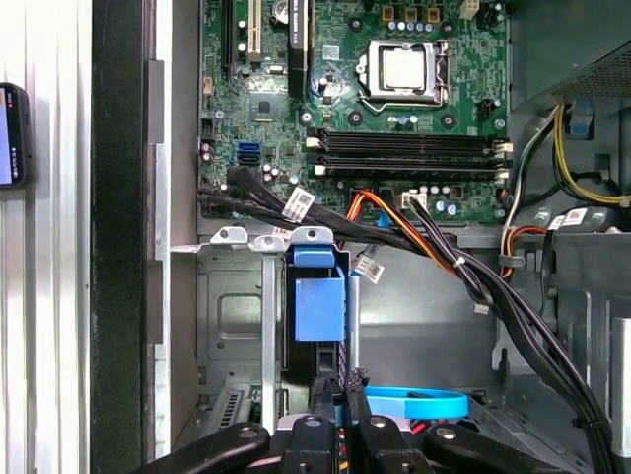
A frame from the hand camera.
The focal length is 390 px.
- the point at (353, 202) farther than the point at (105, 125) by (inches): 5.4
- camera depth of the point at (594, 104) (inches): 12.0
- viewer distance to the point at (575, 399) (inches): 7.9
